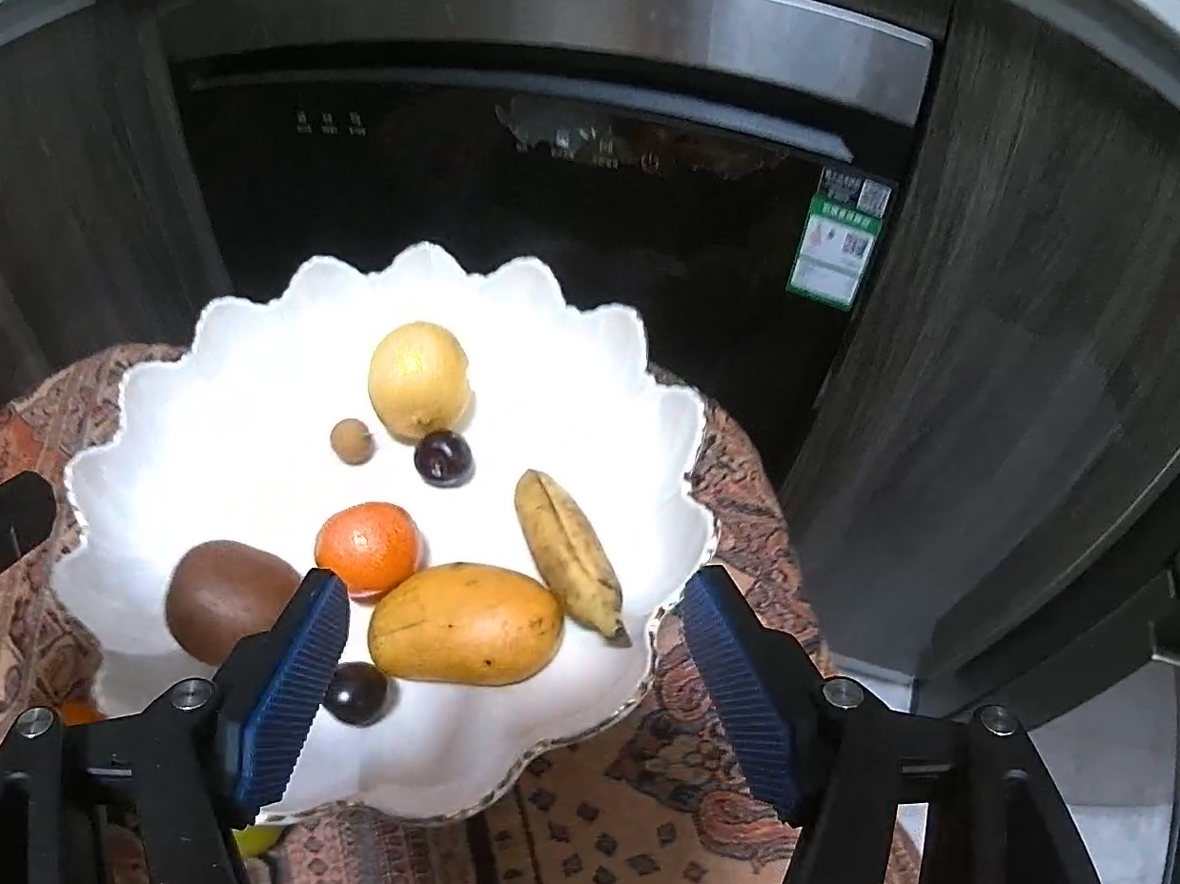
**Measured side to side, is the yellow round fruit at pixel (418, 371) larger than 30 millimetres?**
yes

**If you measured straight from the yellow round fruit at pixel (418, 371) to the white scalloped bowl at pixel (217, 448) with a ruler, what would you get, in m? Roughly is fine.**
around 0.12 metres

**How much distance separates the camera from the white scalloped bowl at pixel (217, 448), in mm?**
around 283 millimetres

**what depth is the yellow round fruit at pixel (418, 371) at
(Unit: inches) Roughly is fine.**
around 11 inches

